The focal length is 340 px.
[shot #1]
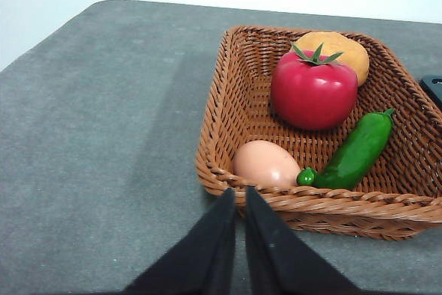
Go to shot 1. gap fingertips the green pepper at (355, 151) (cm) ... 17.7
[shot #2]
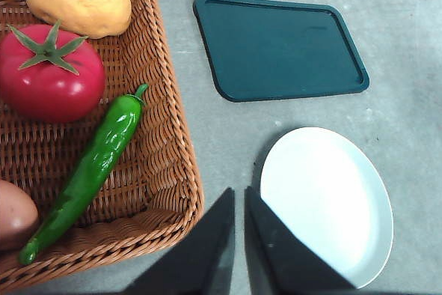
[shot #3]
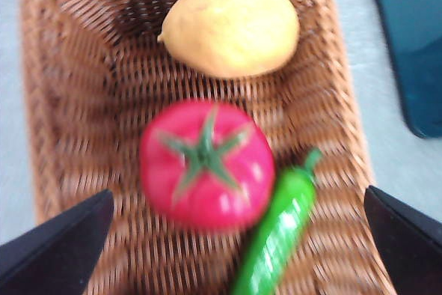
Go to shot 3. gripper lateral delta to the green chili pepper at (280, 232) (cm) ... 2.5 right
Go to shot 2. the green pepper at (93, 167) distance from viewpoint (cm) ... 28.3
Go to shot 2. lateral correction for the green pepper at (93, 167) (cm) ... 12.3 left
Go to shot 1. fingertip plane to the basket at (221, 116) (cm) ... 14.3
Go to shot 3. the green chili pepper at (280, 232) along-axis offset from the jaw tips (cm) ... 7.9
